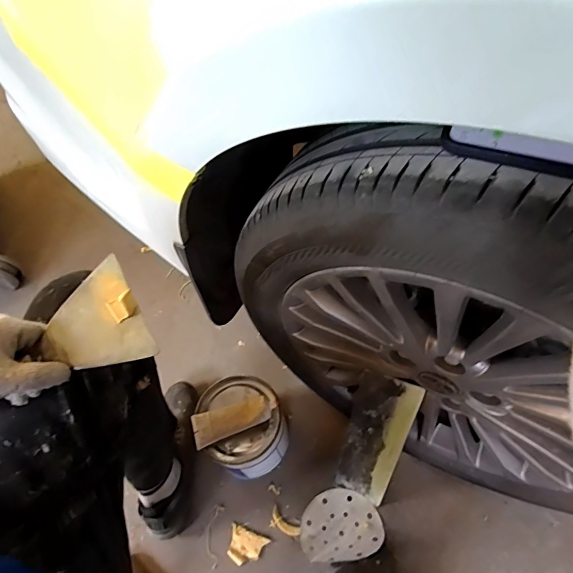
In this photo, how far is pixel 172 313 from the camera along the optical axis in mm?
1027

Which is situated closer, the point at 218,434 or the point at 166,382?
the point at 218,434

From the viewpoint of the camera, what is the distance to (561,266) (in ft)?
0.914

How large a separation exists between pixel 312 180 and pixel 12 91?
796 millimetres

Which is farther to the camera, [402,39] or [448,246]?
[448,246]

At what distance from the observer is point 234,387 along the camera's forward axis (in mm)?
751

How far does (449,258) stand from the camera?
31.9 centimetres

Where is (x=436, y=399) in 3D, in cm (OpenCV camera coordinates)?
(21.5, 16.1, 58.0)

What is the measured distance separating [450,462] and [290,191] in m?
0.557

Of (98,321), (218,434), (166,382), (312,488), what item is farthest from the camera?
(166,382)

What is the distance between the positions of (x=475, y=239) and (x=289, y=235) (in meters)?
0.186

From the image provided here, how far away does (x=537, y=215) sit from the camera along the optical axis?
0.277 metres

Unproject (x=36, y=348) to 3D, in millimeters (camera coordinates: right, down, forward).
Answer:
(-256, 63, 416)

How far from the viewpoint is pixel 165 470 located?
688 mm

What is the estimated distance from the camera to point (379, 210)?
0.337 metres

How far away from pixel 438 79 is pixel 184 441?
0.752 metres

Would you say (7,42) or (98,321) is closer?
(98,321)

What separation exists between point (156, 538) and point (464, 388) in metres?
0.626

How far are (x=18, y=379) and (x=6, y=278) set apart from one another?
2.896 feet

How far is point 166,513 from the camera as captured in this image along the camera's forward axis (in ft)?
2.349

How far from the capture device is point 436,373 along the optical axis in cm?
52.3

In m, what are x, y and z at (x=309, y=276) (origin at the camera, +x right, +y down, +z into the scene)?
(0.027, -0.011, 0.486)

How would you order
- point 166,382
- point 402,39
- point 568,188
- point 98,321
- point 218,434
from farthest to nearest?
point 166,382 > point 218,434 > point 98,321 > point 568,188 > point 402,39
